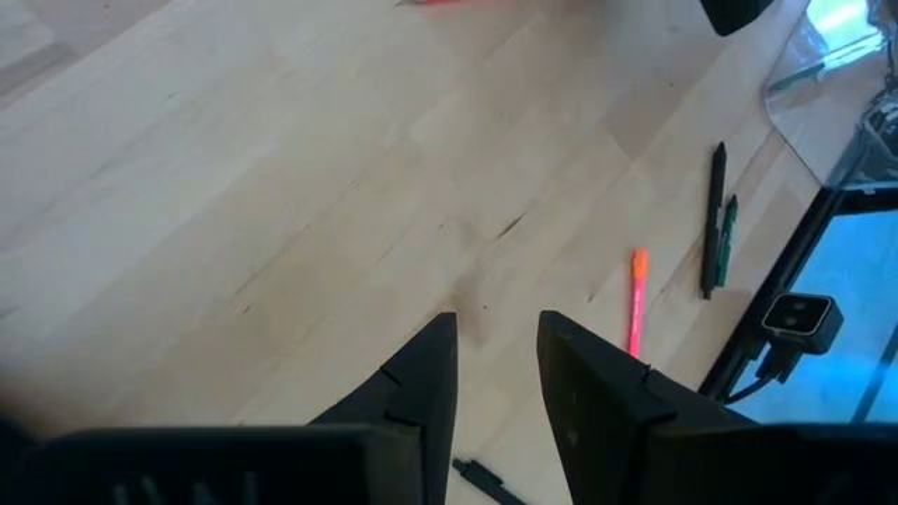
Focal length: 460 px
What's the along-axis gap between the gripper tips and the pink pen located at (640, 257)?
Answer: Around 25.6 cm forward.
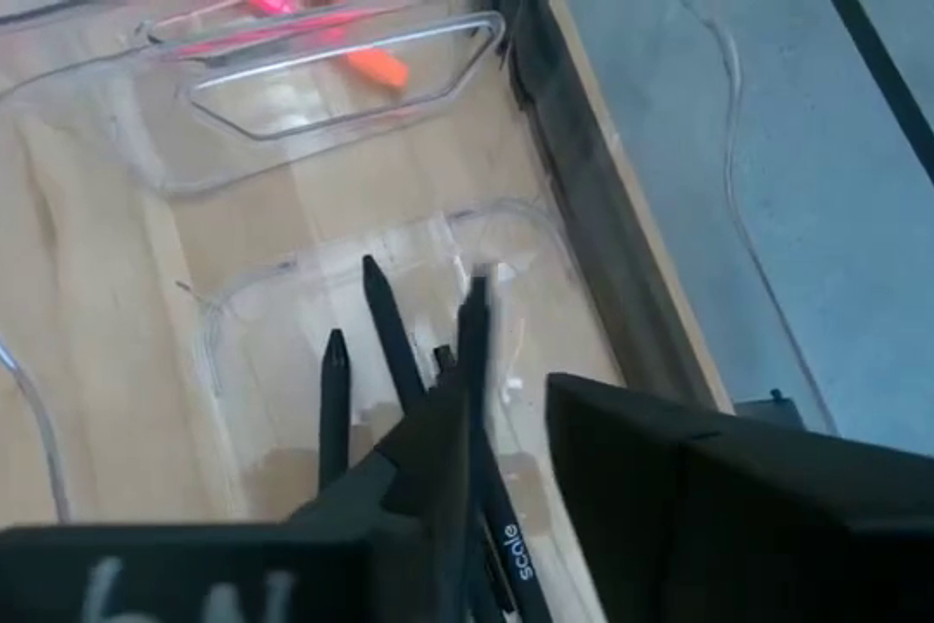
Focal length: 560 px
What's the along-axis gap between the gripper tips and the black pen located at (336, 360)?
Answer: Around 8.6 cm forward.
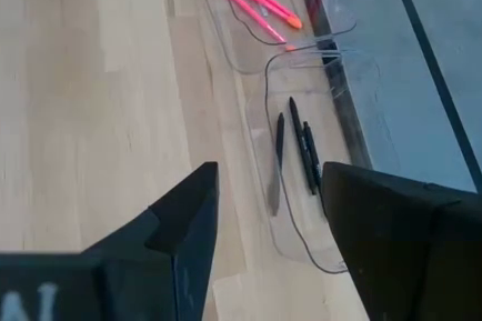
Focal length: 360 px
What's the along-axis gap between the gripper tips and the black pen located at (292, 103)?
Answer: Around 42.4 cm forward.
